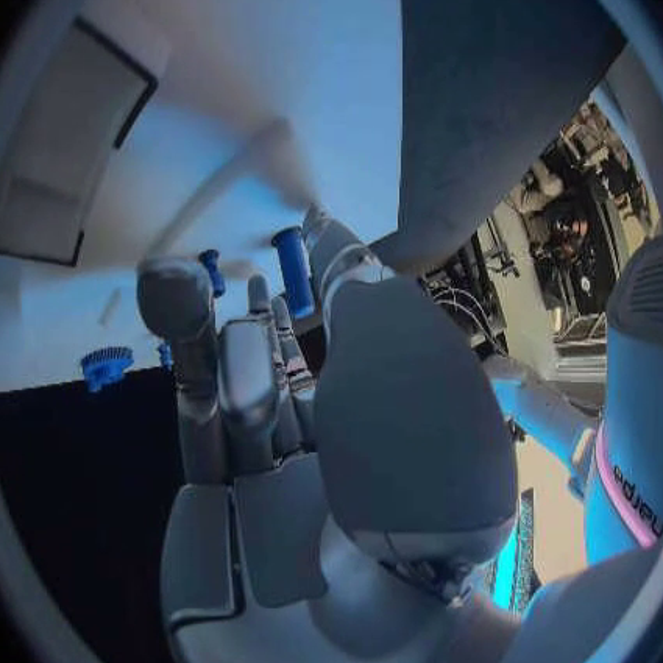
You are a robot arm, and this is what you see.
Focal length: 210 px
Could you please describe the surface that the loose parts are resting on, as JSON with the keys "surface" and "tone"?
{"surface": "smooth, flat tabletop", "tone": "pale, with a bluish tint"}

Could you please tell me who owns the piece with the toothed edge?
I'm sorry, but I can't tell who owns it from the photo.

Find the distance between the small blue cylindrical peg at (295, 265) and the camera.
Approx. 12.2 cm.

what is distance of pixel (482, 147) to the camera
Approx. 11.9 cm.

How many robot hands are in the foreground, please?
One robot hand.

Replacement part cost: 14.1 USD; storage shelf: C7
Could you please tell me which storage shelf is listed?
The listed storage shelf is C7.

